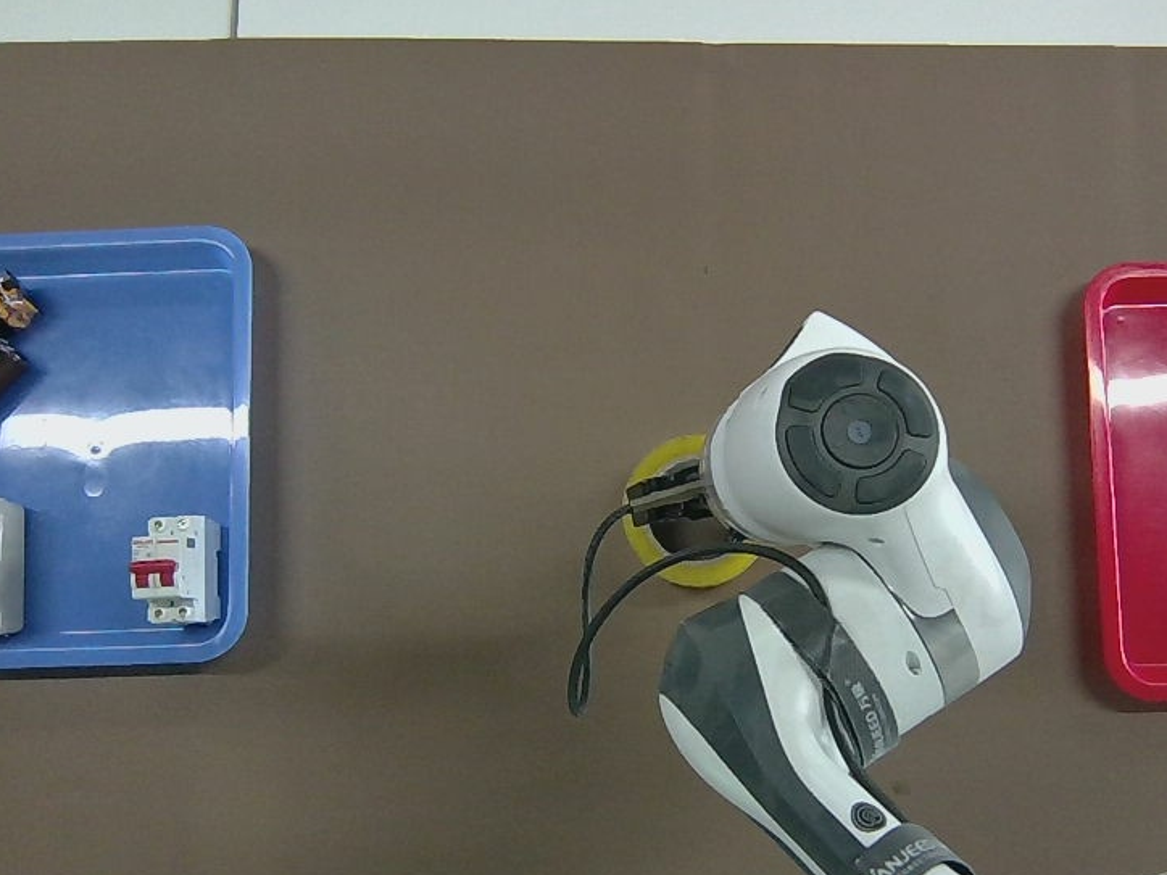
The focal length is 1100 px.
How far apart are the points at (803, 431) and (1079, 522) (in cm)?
47.7
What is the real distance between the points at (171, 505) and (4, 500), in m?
0.125
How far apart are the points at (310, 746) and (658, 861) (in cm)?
27.9
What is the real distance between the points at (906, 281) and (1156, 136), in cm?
23.4
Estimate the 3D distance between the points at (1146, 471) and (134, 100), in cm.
85.5
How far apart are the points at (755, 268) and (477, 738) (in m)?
0.426
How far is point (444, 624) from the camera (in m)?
0.848
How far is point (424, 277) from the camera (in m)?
0.879
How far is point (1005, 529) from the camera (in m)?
0.500
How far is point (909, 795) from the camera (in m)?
0.836
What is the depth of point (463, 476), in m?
0.861
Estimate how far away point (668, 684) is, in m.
0.494
